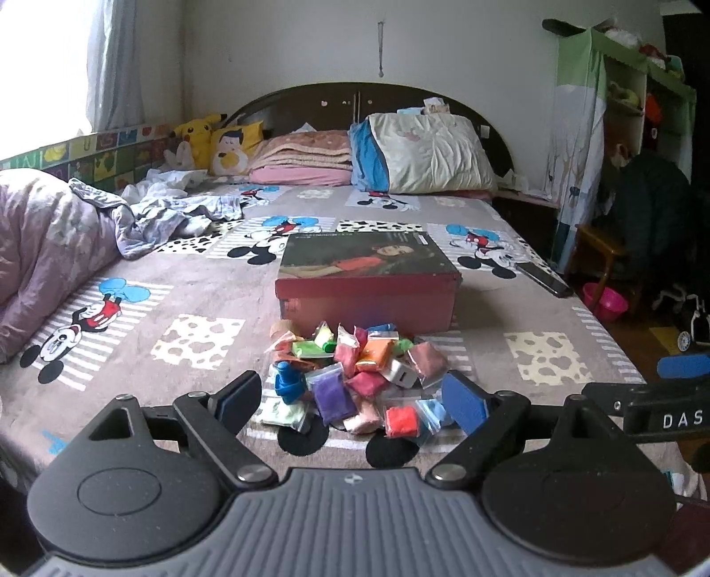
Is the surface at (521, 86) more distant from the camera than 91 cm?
Yes
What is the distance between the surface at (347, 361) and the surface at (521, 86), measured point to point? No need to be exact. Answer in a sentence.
Taking depth into account, the surface at (347, 361) and the surface at (521, 86) are 215 cm apart.
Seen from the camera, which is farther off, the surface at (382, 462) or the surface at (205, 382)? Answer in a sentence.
From the camera's viewpoint, the farther of the surface at (382, 462) and the surface at (205, 382) is the surface at (205, 382).
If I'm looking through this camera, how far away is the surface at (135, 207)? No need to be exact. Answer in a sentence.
The surface at (135, 207) sits 100 cm from the camera.
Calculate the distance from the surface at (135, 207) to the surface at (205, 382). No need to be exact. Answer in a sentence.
Taking depth into account, the surface at (135, 207) and the surface at (205, 382) are 93 cm apart.
